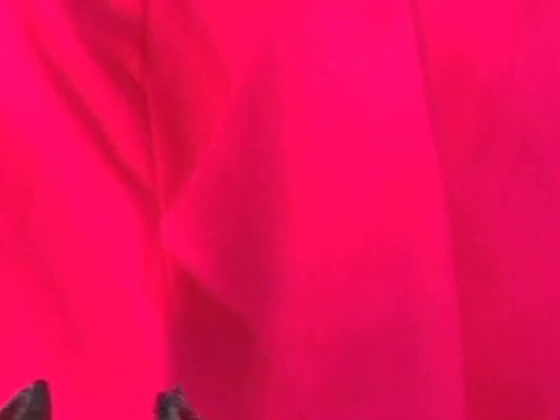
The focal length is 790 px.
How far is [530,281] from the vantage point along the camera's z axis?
0.633 feet

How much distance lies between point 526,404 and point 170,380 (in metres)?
0.086

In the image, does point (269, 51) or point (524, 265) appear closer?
point (524, 265)

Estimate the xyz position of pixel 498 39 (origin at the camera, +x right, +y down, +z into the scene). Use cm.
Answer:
(5.1, -4.0, 20.8)

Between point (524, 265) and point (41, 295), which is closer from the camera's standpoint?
point (524, 265)

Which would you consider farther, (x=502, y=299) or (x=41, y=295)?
(x=41, y=295)

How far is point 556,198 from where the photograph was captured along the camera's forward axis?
0.644 ft

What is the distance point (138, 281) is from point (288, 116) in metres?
0.059

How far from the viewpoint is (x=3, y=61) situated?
0.223 m

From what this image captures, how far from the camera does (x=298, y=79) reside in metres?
0.220

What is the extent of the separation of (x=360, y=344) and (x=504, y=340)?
32 mm

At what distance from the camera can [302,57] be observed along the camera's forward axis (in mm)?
221

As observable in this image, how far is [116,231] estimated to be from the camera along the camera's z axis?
0.215 m

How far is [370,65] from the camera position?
0.213 metres

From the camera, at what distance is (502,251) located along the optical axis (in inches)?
7.65

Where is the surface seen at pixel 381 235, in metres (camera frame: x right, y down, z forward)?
(0.024, 0.007, 0.203)

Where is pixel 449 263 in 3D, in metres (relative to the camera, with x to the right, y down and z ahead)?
(0.039, 0.013, 0.197)

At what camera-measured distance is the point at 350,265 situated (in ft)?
0.669

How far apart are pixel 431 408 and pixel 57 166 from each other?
11.8cm

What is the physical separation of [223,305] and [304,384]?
0.096 feet
